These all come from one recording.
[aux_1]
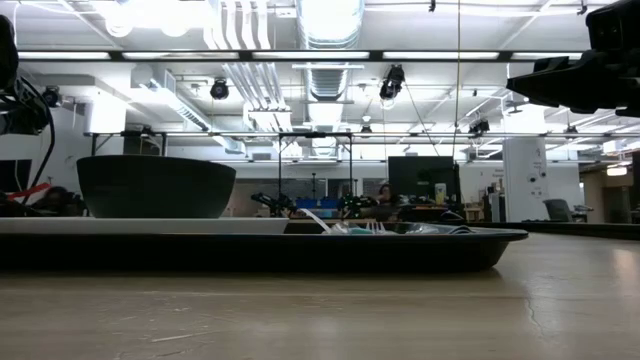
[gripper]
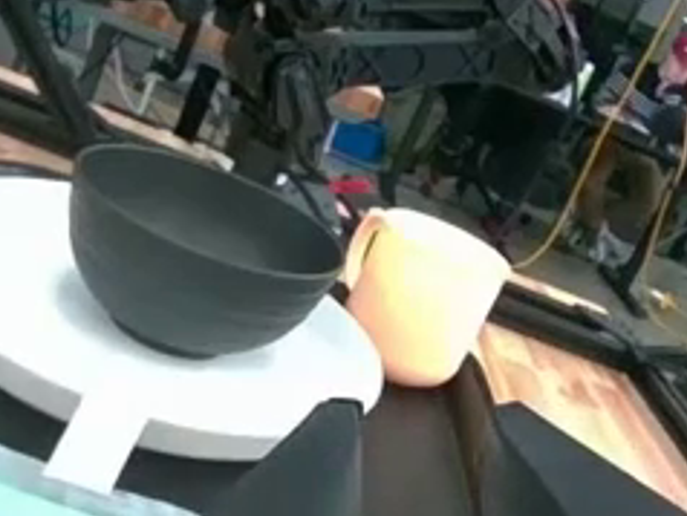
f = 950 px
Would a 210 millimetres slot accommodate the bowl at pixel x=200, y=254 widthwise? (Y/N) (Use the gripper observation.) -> Y
